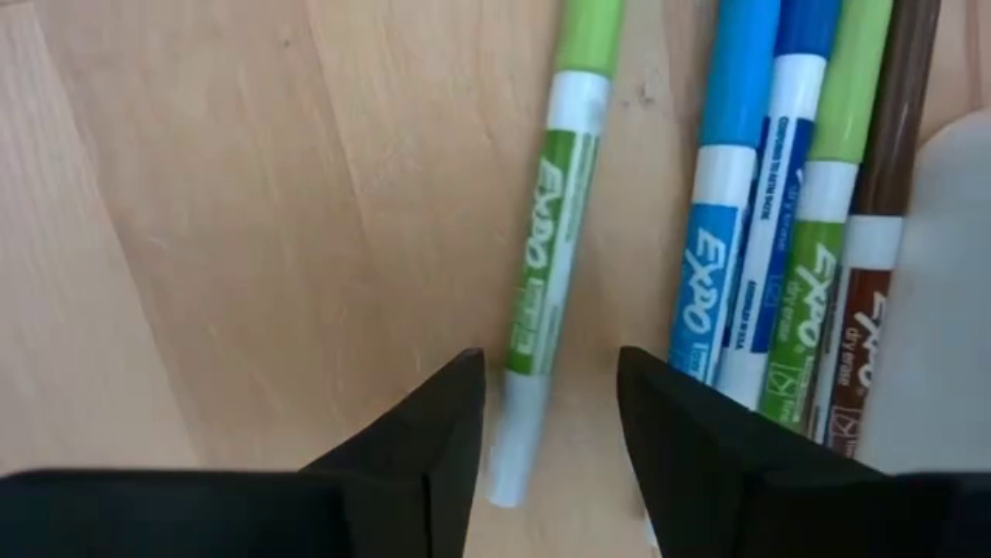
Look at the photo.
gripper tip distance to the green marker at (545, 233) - 0.03 meters
